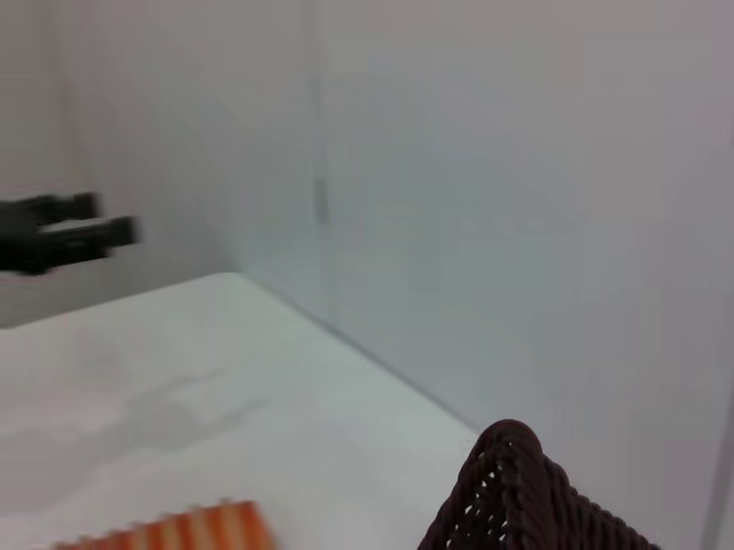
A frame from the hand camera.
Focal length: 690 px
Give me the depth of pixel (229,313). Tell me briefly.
The depth is 0.784 m.
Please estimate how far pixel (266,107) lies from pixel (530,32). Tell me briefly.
It's about 0.353 m.
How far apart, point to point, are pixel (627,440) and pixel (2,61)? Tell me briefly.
About 1.334 m, straight-line.
